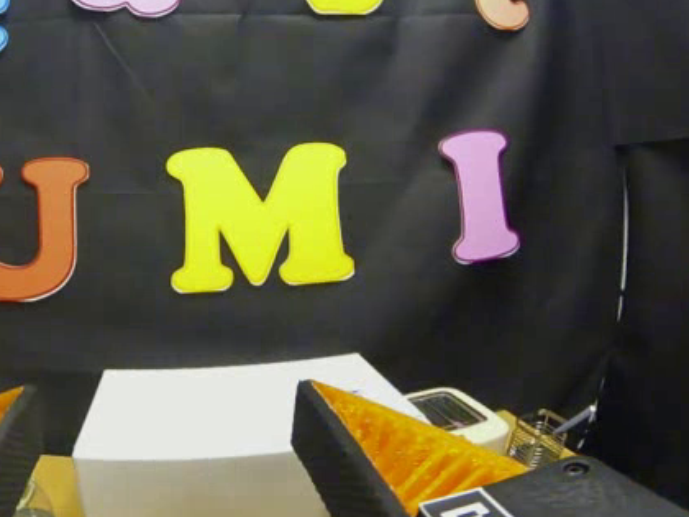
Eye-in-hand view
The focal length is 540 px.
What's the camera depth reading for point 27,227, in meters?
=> 0.817 m
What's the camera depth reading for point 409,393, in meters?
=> 1.147 m
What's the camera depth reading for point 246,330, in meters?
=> 1.009 m
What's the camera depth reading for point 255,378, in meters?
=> 0.764 m
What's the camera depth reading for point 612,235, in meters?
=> 1.197 m
